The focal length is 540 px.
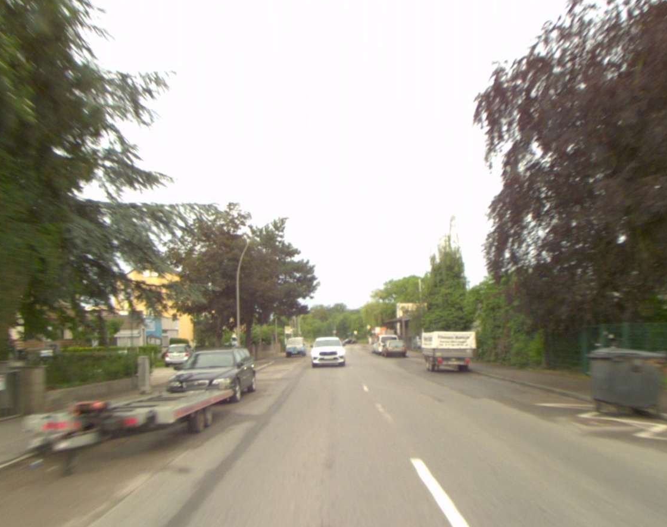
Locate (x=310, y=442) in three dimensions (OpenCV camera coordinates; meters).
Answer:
(-0.35, 2.88, 8.38)

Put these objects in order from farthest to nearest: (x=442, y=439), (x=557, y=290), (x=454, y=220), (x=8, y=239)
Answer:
(x=454, y=220) > (x=557, y=290) > (x=8, y=239) > (x=442, y=439)

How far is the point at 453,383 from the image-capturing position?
737 inches

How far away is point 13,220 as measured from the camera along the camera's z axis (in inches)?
394

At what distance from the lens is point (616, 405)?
985cm

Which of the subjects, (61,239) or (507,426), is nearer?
(507,426)

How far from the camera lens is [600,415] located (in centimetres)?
1071

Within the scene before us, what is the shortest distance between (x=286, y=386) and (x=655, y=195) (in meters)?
12.5

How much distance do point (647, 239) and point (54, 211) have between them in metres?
16.8

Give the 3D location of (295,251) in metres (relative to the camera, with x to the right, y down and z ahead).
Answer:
(-3.43, -0.89, 50.14)

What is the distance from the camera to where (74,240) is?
11895 mm

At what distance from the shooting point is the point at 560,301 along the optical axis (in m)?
18.1

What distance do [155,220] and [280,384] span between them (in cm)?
829

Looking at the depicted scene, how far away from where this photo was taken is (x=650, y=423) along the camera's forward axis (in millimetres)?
10086

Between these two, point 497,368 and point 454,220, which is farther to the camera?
point 454,220

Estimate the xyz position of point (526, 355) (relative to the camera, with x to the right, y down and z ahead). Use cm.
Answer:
(836, 404, 2309)

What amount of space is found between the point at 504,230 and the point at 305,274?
110 ft

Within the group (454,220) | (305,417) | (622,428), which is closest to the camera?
(622,428)

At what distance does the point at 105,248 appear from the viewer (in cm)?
1318

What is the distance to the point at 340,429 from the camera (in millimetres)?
9410

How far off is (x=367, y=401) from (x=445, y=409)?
244cm

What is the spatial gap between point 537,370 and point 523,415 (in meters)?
11.5

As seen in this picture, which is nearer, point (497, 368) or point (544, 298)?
point (544, 298)
